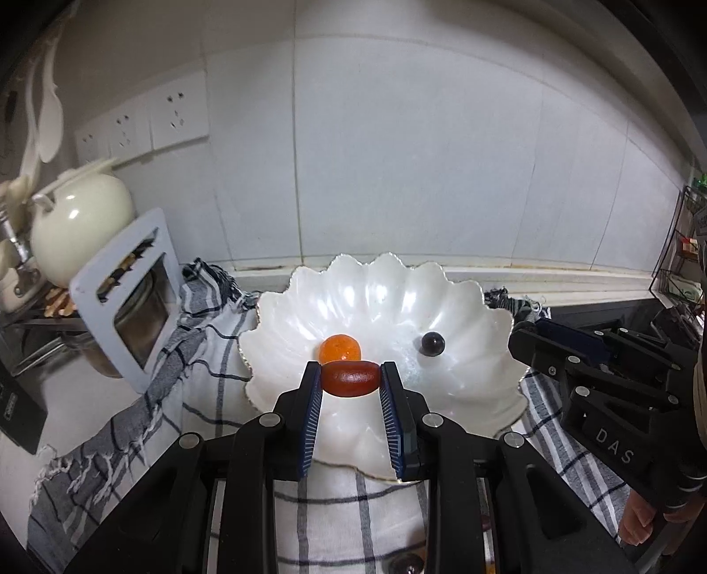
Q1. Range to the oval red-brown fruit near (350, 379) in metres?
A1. 0.111 meters

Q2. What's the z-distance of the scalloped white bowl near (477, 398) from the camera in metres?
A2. 0.245 meters

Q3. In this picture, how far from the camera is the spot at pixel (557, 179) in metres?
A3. 0.304 meters

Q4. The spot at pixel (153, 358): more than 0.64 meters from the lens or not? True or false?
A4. false

